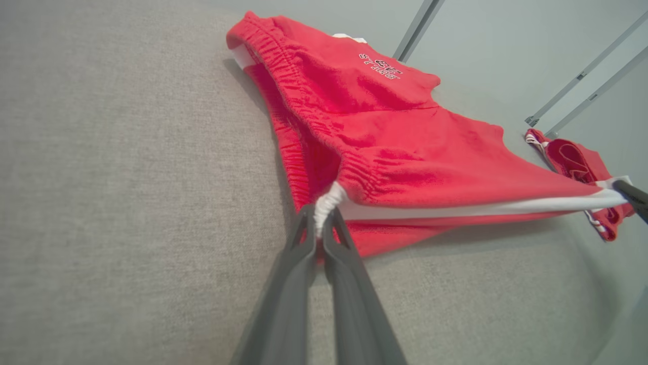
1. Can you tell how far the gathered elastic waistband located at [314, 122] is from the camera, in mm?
160 millimetres from the camera.
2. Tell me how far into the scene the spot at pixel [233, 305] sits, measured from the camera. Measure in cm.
I'd estimate 10.5 centimetres.
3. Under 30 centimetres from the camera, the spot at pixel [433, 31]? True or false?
false
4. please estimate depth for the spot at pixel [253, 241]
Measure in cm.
12.3 centimetres, roughly.
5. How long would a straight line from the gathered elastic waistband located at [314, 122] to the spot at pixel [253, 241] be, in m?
Approximately 0.084 metres.
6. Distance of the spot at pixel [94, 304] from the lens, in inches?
Depth: 3.4 inches.
